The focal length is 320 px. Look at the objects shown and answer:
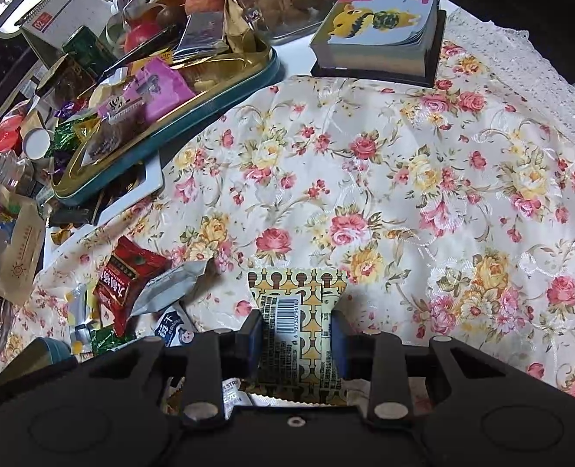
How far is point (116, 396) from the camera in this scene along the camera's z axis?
0.055 m

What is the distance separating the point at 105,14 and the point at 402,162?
67.0 centimetres

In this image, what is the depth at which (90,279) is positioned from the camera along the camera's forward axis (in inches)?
12.04

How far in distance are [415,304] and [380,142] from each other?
130 mm

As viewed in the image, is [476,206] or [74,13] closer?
[476,206]

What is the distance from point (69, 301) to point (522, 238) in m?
0.416

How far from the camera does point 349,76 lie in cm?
27.8

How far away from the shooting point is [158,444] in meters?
0.044

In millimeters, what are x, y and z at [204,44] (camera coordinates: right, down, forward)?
(-91, -205, 300)

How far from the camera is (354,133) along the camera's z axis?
251 mm

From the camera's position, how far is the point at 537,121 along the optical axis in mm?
188

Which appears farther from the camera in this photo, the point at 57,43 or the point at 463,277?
the point at 57,43

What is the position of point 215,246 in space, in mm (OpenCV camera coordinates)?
(-58, 10, 257)

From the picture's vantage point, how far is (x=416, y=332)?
17.6 cm

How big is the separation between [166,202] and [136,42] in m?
0.294

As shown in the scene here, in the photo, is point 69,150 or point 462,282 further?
point 69,150

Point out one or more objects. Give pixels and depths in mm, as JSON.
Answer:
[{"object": "floral tablecloth", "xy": [420, 180], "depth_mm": 218}]

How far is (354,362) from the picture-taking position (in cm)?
9.1
